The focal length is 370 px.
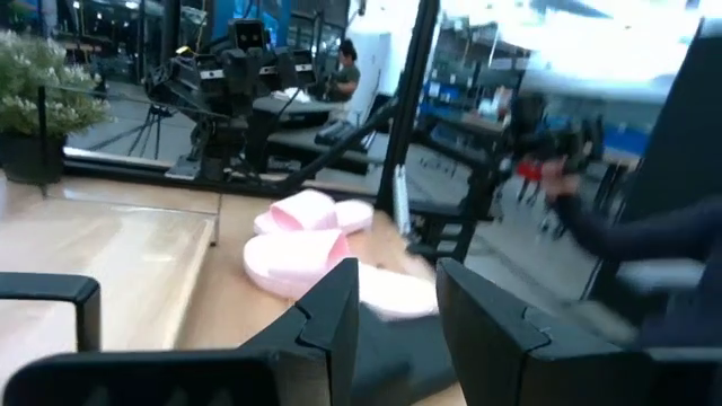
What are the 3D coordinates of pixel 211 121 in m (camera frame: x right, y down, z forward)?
(-0.284, -0.159, 0.675)

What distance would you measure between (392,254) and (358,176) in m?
0.472

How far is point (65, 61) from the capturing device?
559 mm

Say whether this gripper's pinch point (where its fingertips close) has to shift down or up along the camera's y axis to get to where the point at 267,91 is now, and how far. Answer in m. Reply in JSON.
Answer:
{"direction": "up", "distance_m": 0.203}

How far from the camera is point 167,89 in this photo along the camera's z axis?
2.446 feet

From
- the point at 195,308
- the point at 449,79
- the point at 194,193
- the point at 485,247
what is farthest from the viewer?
the point at 449,79

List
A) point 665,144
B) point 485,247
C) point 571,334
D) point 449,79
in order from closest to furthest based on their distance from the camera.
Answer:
point 571,334
point 665,144
point 485,247
point 449,79

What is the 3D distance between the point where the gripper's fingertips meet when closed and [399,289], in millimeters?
334

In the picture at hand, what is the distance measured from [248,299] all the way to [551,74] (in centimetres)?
396.7

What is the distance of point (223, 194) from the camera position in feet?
2.270

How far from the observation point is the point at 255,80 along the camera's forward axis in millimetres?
563

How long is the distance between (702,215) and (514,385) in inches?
29.20

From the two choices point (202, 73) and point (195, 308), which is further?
point (202, 73)

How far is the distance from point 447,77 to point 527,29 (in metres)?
0.878

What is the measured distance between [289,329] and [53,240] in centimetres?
40.4

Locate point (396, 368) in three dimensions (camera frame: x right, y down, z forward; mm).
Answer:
(24, 120, 270)

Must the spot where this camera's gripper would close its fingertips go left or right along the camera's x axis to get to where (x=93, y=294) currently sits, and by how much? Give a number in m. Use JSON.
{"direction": "left", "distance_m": 0.087}

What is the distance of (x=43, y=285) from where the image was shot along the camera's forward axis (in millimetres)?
99

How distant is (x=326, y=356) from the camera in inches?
2.33

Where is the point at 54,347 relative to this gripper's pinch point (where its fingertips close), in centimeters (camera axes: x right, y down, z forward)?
(-21.3, 7.3, 12.7)

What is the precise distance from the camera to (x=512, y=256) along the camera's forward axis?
3051 mm

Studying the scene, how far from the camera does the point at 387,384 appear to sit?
10.39 inches

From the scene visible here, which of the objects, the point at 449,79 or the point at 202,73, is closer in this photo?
the point at 202,73

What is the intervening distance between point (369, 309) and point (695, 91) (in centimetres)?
229.4

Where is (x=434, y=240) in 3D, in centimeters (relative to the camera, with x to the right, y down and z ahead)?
(16.6, 8.0, 86.0)

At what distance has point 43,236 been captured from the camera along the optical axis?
0.355 meters

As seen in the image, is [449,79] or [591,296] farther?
[449,79]
